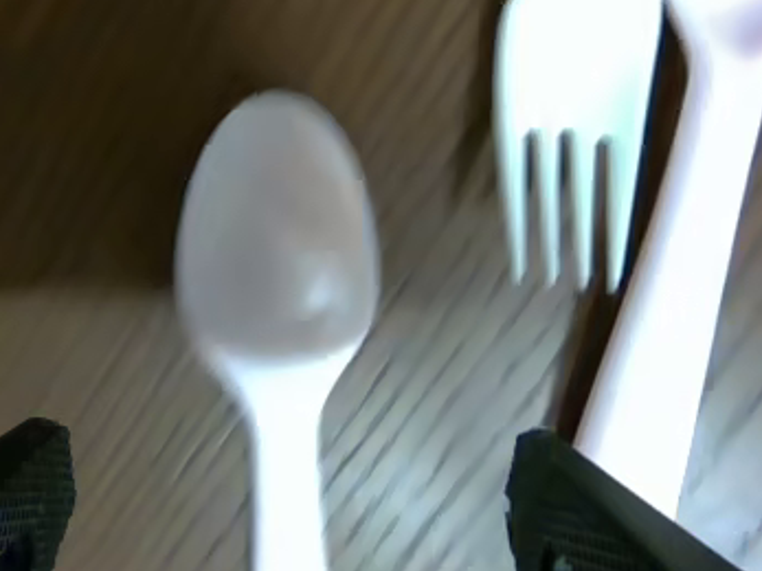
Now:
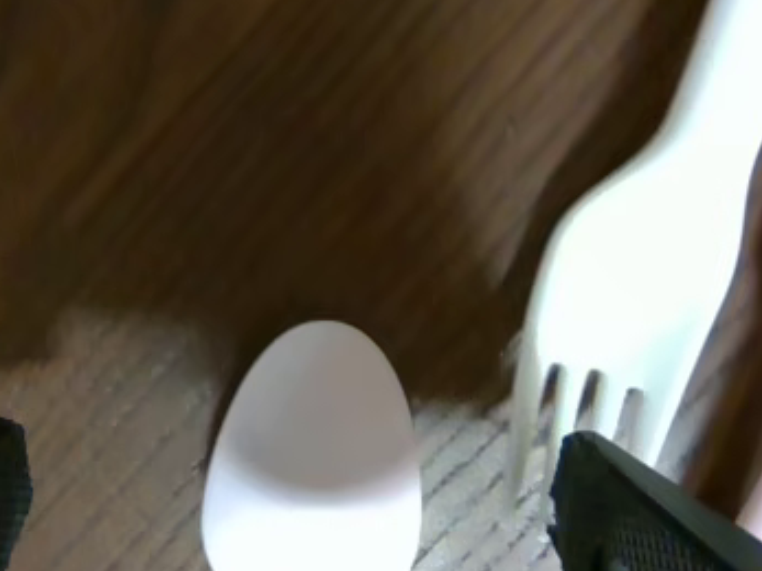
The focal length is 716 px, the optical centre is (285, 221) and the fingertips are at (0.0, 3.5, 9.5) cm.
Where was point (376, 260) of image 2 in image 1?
[306, 29]
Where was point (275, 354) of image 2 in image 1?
[225, 135]
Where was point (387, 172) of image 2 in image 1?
out of view
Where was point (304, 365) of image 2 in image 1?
[254, 144]
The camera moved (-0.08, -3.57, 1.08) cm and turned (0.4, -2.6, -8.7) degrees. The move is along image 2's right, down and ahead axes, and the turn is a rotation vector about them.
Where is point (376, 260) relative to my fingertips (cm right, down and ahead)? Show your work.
Same point in image 1: (306, 29)
Lens distortion: small
With the camera's turn undone = (306, 29) rotated by (-0.4, 2.6, 8.7) degrees = (367, 42)
Shift in y = 42 - 260 = -218 px
Pixels from centre = 42 - 221 = -179 px
Depth = (focal length * move down - pixels from centre * move ahead) / shift = (716 * (-3.57) - (-179) * 1.08) / (-218) = (-2556.12 - (-193.32)) / (-218) = -2362.8 / (-218) = 10.8 cm
Right of the camera = (x - centre x) * depth / focal length = (376 - 285) * 10.8 / 716 = 1.4 cm
Down from the camera = (y - centre y) * depth / focal length = (260 - 221) * 10.8 / 716 = 0.6 cm
From the fingertips = (right, down, depth) - fingertips = (1.4, 0.6, 10.8) - (0.0, 3.5, 9.5) = (1.4, -2.9, 1.3) cm
Between the fingers? no
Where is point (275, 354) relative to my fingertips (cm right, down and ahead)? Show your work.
Same point in image 1: (225, 135)
Lens distortion: small
With the camera's turn undone = (225, 135) rotated by (-0.4, 2.6, 8.7) degrees = (271, 135)
Shift in y = 135 - 354 = -219 px
Pixels from centre = 135 - 221 = -86 px
Depth = (focal length * move down - pixels from centre * move ahead) / shift = (716 * (-3.57) - (-86) * 1.08) / (-219) = (-2556.12 - (-92.88)) / (-219) = -2463.24 / (-219) = 11.2 cm
Right of the camera = (x - centre x) * depth / focal length = (275 - 285) * 11.2 / 716 = -0.2 cm
Down from the camera = (y - centre y) * depth / focal length = (354 - 221) * 11.2 / 716 = 2.1 cm
From the fingertips = (right, down, depth) - fingertips = (-0.2, 2.1, 11.2) - (0.0, 3.5, 9.5) = (-0.2, -1.4, 1.7) cm
Between the fingers? no
